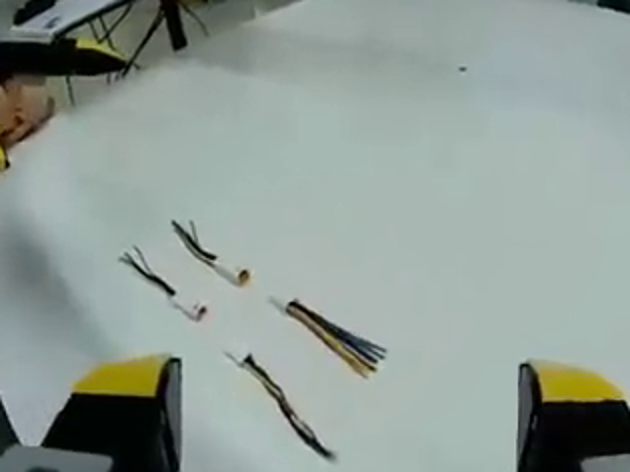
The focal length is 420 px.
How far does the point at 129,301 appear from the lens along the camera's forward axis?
282 millimetres

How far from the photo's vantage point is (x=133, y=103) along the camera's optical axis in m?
0.551

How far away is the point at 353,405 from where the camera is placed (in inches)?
8.36

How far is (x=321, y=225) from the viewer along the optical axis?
316 mm

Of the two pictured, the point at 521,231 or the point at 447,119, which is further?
the point at 447,119

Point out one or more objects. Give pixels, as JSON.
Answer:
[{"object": "cables", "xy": [157, 283]}]

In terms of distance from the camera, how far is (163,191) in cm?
37.6

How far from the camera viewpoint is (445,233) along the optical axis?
0.293 m

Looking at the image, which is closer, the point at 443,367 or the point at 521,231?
the point at 443,367

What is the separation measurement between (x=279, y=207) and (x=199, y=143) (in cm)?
15.5

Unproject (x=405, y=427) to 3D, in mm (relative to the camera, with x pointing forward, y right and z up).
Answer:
(198, 44, -99)

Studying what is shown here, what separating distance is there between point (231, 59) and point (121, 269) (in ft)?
1.445

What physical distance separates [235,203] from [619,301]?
301mm

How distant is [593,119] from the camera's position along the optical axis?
0.379 m

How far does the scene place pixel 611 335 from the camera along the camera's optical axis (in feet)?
0.679

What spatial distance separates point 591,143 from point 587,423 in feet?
1.227

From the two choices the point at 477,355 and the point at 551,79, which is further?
the point at 551,79

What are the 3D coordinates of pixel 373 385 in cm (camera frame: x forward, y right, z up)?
(21.9, 3.0, -8.2)
